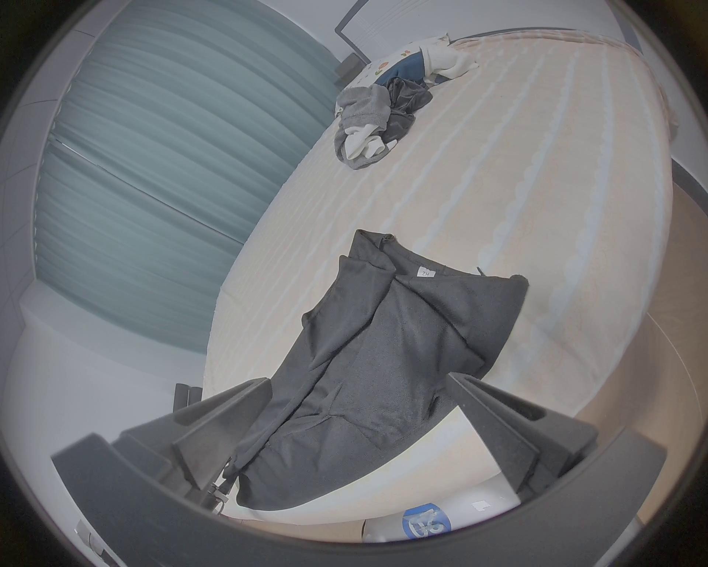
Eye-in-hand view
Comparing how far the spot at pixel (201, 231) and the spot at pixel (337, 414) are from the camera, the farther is the spot at pixel (201, 231).
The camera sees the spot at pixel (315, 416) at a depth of 20.9 centimetres.
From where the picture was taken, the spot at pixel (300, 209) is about 60.2 centimetres away.
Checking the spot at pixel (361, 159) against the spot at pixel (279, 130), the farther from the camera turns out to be the spot at pixel (279, 130).
